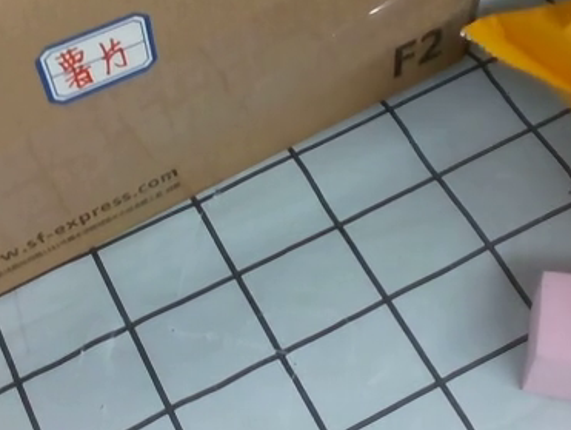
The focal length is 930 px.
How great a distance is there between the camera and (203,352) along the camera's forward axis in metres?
0.38

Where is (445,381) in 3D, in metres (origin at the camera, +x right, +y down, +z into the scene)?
(0.063, 0.065, 0.362)

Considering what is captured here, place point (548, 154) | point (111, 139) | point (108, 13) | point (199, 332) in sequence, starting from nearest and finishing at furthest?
point (108, 13) → point (111, 139) → point (199, 332) → point (548, 154)

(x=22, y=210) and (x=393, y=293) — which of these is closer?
(x=22, y=210)

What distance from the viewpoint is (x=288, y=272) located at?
0.39 m

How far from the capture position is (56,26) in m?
0.29

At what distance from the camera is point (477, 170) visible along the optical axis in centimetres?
41.3

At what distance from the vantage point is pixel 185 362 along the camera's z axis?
0.37 meters

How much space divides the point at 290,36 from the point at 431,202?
0.10m

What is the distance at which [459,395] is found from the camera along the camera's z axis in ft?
1.18

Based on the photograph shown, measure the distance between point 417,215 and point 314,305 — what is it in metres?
0.06

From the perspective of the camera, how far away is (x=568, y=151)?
0.41 meters

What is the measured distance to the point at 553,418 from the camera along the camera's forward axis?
13.87 inches

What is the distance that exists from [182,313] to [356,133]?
0.12m

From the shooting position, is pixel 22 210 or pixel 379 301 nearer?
pixel 22 210

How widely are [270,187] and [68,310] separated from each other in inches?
4.04

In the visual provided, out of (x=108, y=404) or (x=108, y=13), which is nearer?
(x=108, y=13)

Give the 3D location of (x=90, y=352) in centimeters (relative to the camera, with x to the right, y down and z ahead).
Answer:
(-8.0, 5.6, 37.8)

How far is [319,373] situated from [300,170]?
9.8cm

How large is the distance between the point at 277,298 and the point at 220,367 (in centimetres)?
3.8

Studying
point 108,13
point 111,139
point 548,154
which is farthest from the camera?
point 548,154

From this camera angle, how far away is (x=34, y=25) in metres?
0.28

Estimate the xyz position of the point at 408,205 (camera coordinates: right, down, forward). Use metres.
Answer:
(0.054, -0.004, 0.405)
